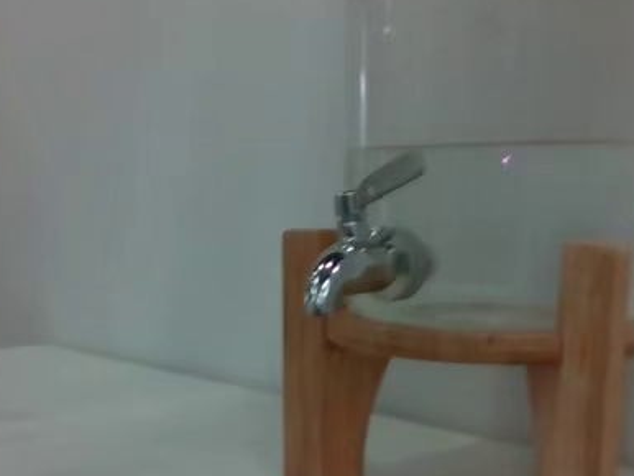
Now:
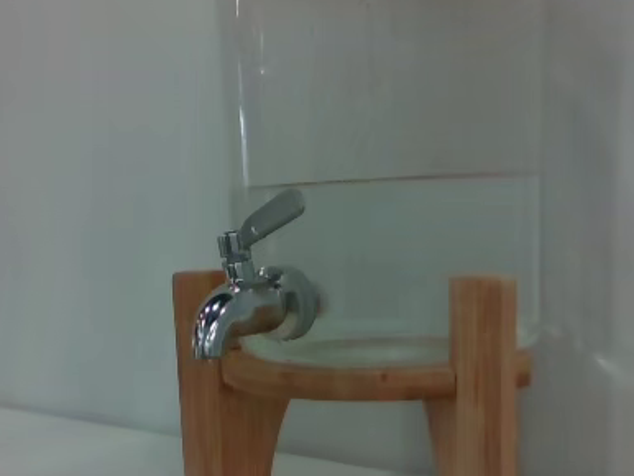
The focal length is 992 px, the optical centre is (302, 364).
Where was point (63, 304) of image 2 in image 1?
[166, 258]
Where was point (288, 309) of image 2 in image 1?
[398, 270]
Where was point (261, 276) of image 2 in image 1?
[374, 236]
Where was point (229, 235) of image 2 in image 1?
[346, 194]
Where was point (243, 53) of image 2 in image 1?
[368, 14]
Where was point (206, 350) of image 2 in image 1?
[318, 306]
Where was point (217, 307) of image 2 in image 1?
[331, 265]
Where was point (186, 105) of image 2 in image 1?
[298, 66]
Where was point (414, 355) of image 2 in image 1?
[521, 320]
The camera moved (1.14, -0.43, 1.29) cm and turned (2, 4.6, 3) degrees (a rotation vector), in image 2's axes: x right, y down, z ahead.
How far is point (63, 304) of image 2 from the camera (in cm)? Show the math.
Same point in image 1: (166, 258)
Lens distortion: small
With the camera's turn undone = (166, 258) rotated by (-2, -4.6, -3) degrees = (80, 301)
Disparity in x = 80 - 63 = 17 px
Pixels from centre = 80 - 302 = -222 px
Depth = (focal length · move right - pixels from centre · move ahead) / disparity = (992 · 1.14 - (-222) · 1.29) / 17 = (1130.88 - (-286.38)) / 17 = 1417.26 / 17 = 83.4 cm
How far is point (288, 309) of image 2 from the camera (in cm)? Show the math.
Same point in image 1: (398, 270)
Lens distortion: small
With the camera's turn undone = (398, 270) rotated by (-2, -4.6, -3) degrees = (314, 302)
Disparity in x = 314 - 288 = 26 px
Pixels from centre = 314 - 302 = 12 px
Depth = (focal length · move right - pixels from centre · move ahead) / disparity = (992 · 1.14 - 12 · 1.29) / 26 = (1130.88 - 15.48) / 26 = 1115.4 / 26 = 42.9 cm
